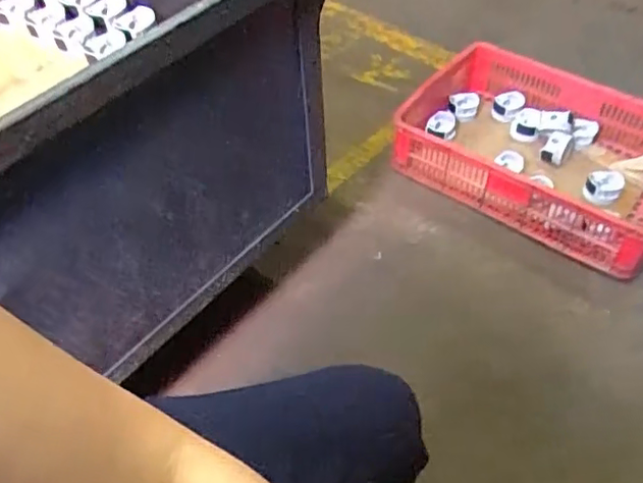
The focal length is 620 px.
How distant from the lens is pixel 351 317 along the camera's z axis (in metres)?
1.258

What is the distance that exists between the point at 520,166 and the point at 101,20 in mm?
943

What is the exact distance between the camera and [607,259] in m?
1.283

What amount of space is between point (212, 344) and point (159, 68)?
2.364ft

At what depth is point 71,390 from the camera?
272mm

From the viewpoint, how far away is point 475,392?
1180 millimetres

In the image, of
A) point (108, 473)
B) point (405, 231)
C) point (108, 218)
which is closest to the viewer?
point (108, 473)

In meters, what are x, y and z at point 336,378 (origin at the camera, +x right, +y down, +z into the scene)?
(0.015, 0.130, 0.589)

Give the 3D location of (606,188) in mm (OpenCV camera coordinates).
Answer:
(632, -119, 1359)

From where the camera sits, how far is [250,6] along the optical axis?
75.0 cm

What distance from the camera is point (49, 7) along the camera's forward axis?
1.134m

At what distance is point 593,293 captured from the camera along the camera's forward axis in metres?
1.267

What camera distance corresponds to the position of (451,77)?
60.77 inches

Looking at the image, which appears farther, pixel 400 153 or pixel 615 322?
pixel 400 153

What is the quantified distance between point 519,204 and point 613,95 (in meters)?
0.437

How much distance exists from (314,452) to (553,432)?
69.9cm

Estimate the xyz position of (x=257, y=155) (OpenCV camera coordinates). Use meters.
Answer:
(-0.104, -0.140, 0.999)

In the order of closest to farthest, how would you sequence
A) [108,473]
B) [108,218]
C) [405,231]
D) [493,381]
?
[108,473] → [108,218] → [493,381] → [405,231]

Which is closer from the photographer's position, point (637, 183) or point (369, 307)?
point (369, 307)

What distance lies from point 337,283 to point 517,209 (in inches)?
16.89

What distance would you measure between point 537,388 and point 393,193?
1.750 ft

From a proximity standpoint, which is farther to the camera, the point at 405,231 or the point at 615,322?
the point at 405,231

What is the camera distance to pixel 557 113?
144.6 cm
